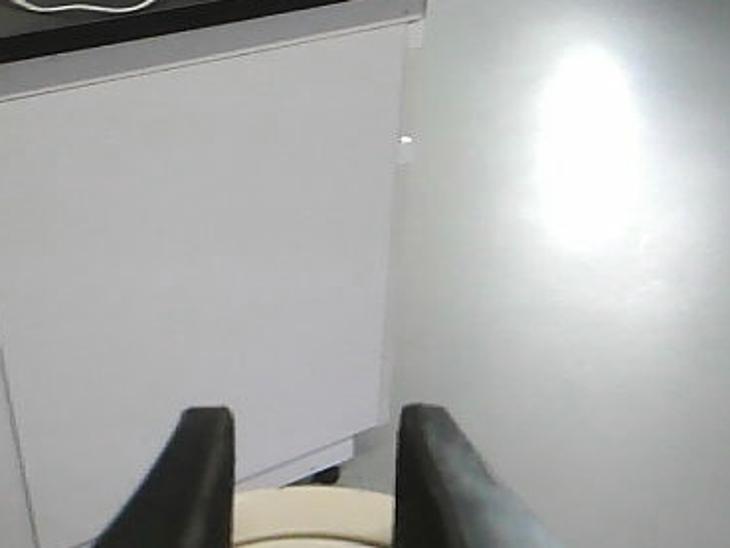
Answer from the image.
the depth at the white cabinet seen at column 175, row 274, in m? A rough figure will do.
About 1.11 metres.

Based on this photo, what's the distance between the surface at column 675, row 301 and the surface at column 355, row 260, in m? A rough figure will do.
About 0.92 metres.

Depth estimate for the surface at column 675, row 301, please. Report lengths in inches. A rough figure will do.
About 76 inches.

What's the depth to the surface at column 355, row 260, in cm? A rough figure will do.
About 125 centimetres.

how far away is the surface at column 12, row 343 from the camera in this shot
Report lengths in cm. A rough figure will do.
About 104 centimetres.

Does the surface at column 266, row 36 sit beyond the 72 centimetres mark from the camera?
Yes.

